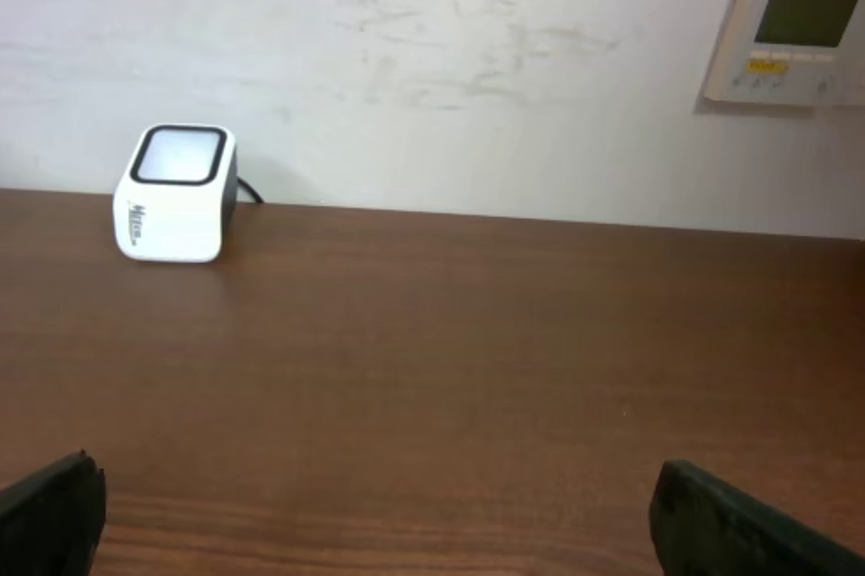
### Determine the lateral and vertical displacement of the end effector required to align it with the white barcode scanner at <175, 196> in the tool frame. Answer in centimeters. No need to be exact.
Move 17 centimeters left and 7 centimeters down.

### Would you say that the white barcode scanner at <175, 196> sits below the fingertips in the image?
No.

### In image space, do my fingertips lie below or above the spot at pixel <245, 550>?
In the picture, the fingertips are above the spot at pixel <245, 550>.

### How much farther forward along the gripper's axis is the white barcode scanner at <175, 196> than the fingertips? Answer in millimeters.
About 388 millimeters, forward only.

